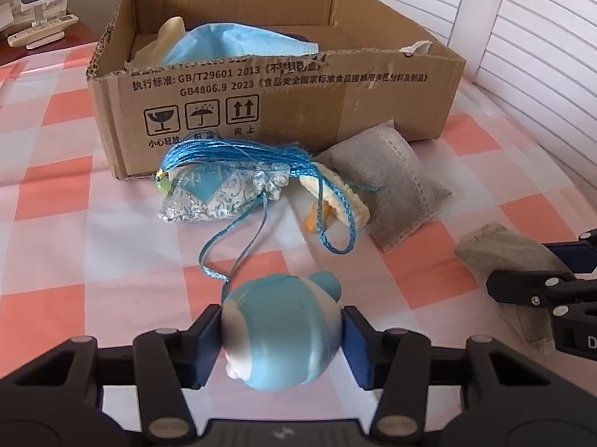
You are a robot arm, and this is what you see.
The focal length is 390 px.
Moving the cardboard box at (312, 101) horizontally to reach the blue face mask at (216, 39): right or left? left
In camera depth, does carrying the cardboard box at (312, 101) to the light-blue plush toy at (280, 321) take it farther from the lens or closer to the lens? closer
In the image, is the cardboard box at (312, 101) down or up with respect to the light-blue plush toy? up
